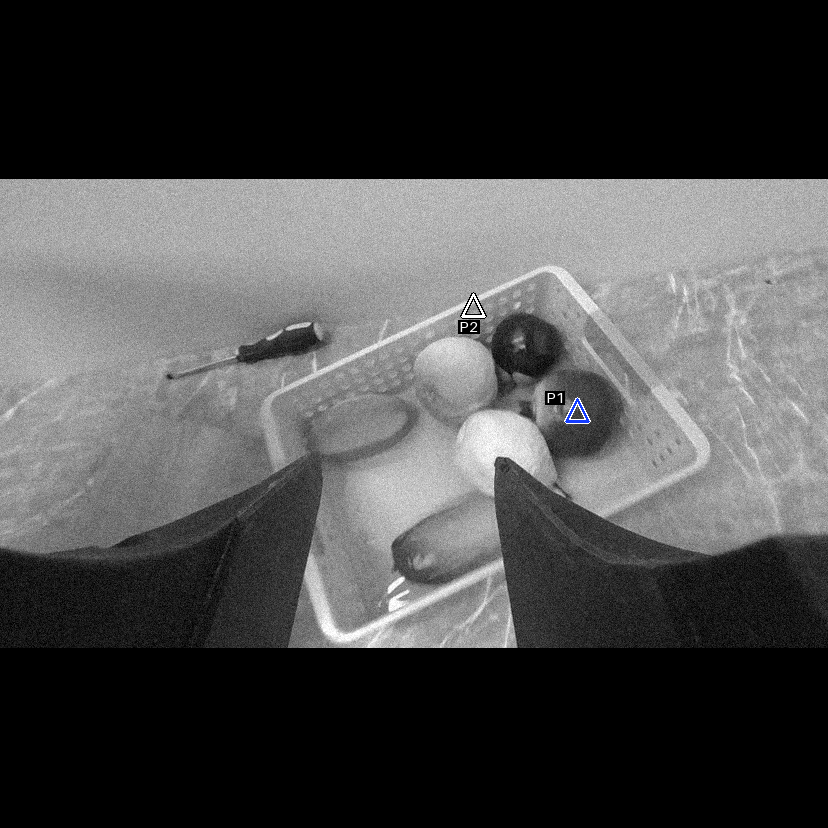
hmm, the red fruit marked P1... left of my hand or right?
Pretty sure it's right.
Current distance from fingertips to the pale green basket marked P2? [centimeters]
Roughly 26.1 cm.
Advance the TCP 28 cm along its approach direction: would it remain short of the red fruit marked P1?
no
